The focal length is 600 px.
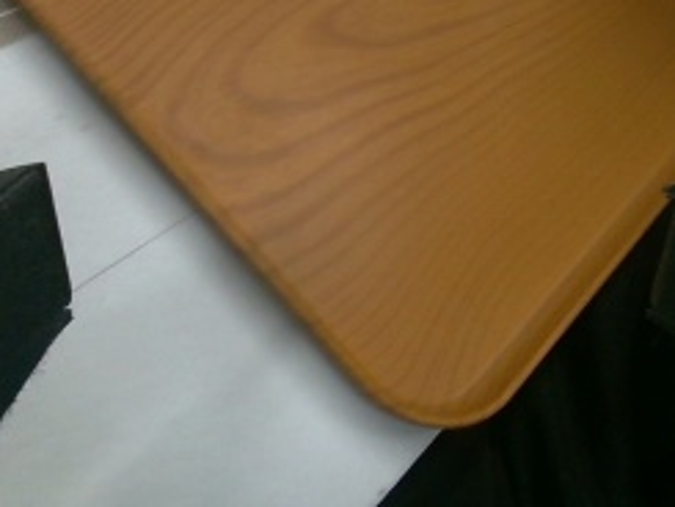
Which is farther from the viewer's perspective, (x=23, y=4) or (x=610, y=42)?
(x=610, y=42)

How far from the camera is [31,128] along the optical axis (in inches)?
7.61

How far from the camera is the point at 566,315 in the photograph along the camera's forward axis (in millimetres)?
209

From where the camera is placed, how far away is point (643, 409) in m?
0.23

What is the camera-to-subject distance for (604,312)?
0.24 metres

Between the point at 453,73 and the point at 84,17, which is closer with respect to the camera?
the point at 84,17

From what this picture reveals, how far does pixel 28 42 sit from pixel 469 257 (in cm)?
17.7

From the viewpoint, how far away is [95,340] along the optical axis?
170mm

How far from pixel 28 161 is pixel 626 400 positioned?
234 millimetres

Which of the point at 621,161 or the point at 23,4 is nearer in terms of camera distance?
the point at 23,4

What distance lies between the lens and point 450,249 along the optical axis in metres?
0.22

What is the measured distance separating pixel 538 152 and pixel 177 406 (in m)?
0.18

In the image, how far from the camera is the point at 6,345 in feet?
0.25

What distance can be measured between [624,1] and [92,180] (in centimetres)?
29.1

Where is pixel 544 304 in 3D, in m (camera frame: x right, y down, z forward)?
(0.075, 0.019, 0.220)

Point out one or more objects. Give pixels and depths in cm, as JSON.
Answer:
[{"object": "tray", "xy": [398, 119], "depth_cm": 23.7}]

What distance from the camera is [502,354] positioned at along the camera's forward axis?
0.677ft

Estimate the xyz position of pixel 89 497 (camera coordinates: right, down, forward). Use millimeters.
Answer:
(-64, 63, 153)
